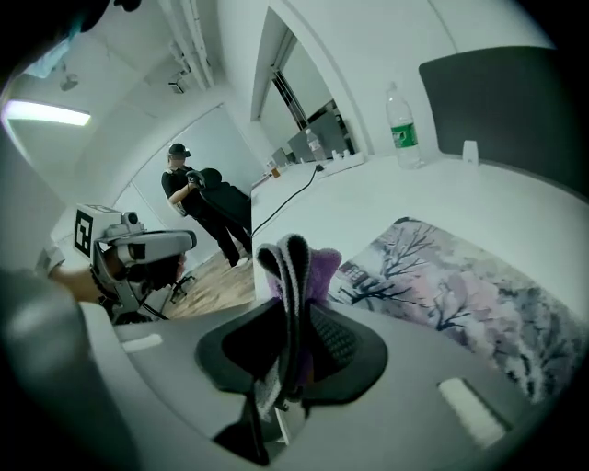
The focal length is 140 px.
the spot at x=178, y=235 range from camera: 14 cm
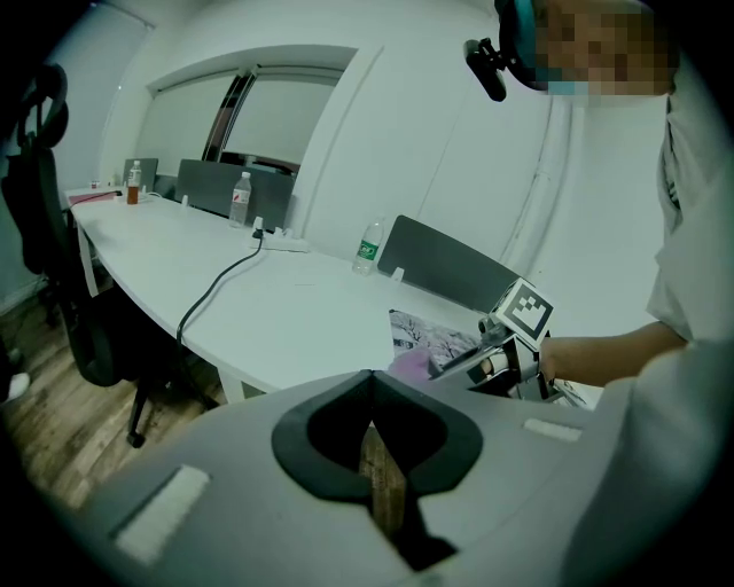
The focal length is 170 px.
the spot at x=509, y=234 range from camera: 73 cm
